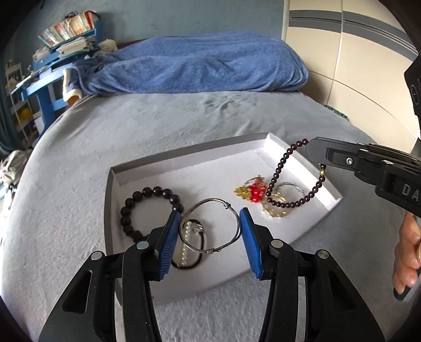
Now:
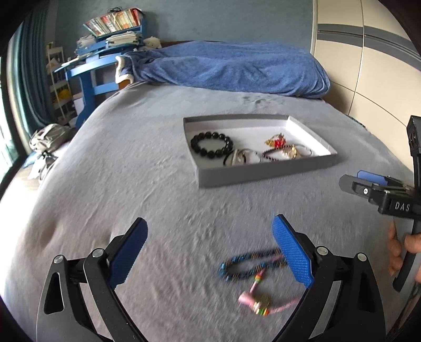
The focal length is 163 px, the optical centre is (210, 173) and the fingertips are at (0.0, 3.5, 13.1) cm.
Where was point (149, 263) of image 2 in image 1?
out of view
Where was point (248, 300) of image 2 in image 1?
out of view
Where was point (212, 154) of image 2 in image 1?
[150, 239]
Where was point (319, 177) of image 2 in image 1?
[317, 242]
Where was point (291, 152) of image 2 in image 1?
[276, 208]
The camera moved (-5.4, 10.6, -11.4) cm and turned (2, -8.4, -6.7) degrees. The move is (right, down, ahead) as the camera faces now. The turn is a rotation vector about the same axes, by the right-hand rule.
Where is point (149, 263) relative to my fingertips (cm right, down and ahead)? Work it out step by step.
In image 1: out of view, so can't triangulate
Depth ≈ 14.3 cm
Right of the camera ≈ -6.4 cm
Down from the camera ≈ 9.4 cm
From the fingertips = (right, down, depth) - fingertips = (-6.4, 9.4, 14.3) - (0.0, 3.5, 13.1) = (-6.4, 5.9, 1.2) cm
If I closed now, would that point be between the fingertips? no
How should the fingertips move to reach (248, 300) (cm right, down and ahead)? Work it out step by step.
In image 1: out of view, so can't triangulate
Depth ≈ 11.2 cm
Right of the camera ≈ 3.4 cm
Down from the camera ≈ 11.5 cm
From the fingertips = (right, down, depth) - fingertips = (3.4, 11.5, 11.2) - (0.0, 3.5, 13.1) = (3.4, 8.0, -1.9) cm
If I closed now, would that point be between the fingertips? no
